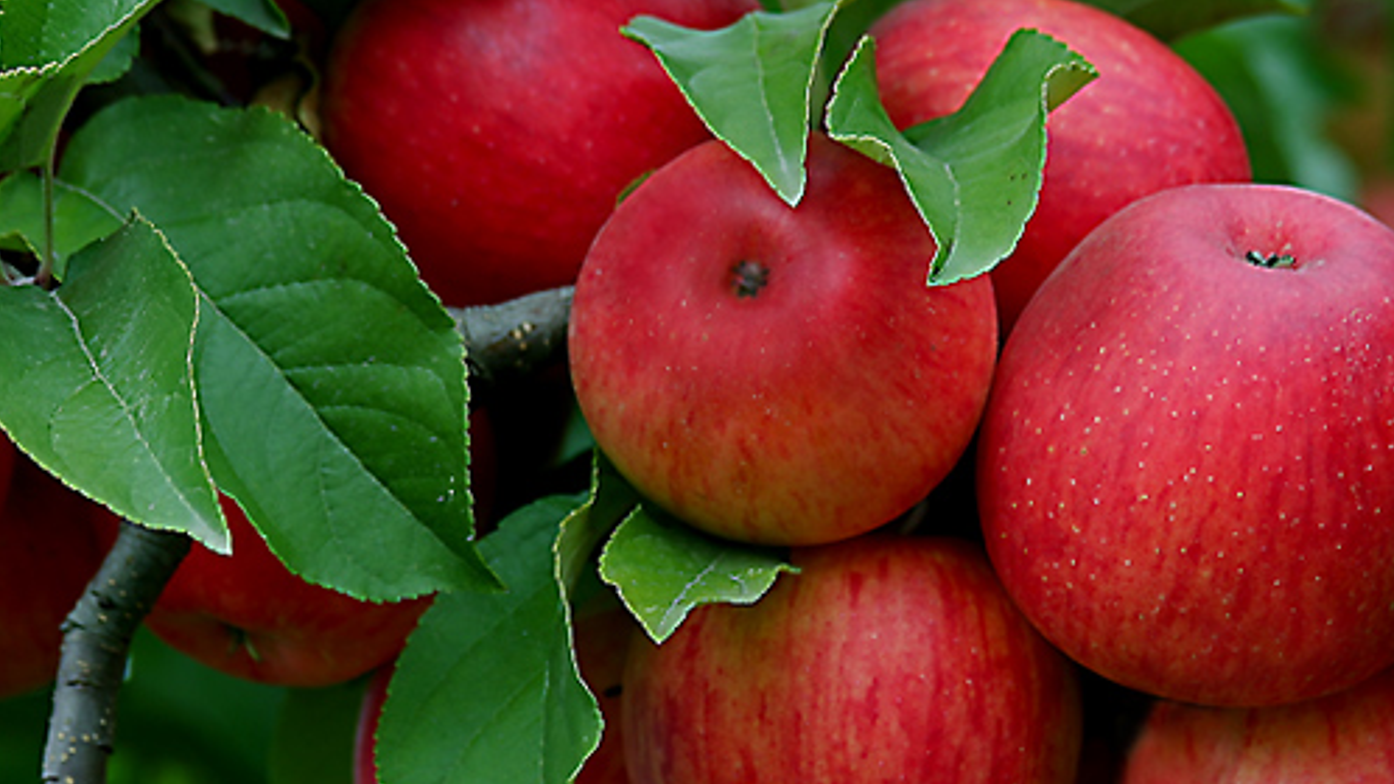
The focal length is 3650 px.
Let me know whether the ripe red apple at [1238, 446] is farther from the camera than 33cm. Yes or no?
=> Yes.
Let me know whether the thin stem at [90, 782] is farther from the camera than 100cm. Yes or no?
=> No.
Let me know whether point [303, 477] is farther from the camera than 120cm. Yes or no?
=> No.
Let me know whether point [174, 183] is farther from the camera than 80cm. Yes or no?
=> No.
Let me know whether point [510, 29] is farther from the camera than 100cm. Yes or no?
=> No.
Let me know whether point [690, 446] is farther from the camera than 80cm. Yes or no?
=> No.
